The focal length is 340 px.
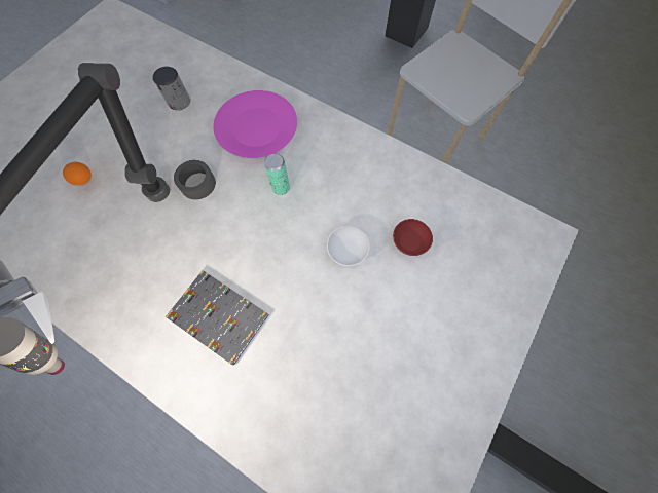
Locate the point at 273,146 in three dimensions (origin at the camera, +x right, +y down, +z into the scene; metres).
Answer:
(-0.167, -0.305, 1.044)

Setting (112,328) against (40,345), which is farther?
(112,328)

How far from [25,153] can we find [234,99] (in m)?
0.595

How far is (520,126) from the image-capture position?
2.054 meters

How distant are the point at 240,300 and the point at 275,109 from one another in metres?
0.623

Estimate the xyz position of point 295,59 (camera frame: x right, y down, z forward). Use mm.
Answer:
(-219, -1231, 2251)

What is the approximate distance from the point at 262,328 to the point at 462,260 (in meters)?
0.556

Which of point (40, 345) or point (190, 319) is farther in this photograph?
point (190, 319)

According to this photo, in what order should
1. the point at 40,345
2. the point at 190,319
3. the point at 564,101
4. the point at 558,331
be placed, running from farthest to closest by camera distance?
the point at 564,101 → the point at 558,331 → the point at 190,319 → the point at 40,345

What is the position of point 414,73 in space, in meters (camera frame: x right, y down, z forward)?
(0.400, -0.807, 1.598)

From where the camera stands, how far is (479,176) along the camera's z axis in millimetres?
1934

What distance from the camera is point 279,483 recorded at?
74.7cm

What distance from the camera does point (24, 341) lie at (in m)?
0.509

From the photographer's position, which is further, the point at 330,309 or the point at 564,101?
the point at 564,101

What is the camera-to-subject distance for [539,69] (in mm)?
2214

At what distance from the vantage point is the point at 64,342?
1.620 m

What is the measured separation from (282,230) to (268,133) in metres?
0.335

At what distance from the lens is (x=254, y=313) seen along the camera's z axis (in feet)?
2.817

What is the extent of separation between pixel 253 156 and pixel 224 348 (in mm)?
550

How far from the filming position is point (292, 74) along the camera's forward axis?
7.232 ft

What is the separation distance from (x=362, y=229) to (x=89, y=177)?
2.635 feet

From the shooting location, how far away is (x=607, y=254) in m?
1.768

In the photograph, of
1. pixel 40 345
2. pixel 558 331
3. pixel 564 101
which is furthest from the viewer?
pixel 564 101
